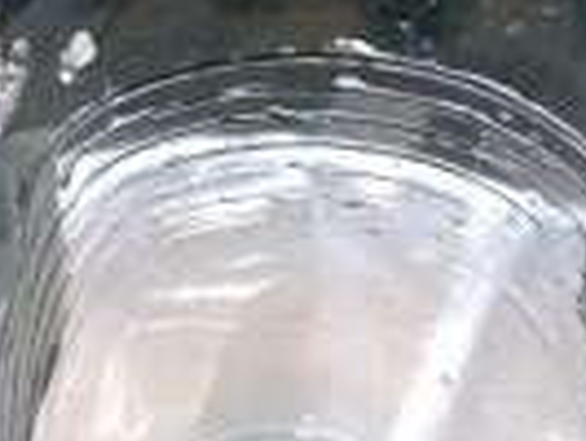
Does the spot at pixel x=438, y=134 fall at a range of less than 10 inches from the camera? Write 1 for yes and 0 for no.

1

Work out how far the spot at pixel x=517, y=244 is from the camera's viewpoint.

6.0 inches

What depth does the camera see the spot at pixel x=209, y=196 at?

6.1 inches

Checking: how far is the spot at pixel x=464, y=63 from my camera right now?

5.6 inches

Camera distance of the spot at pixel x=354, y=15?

5.5 inches

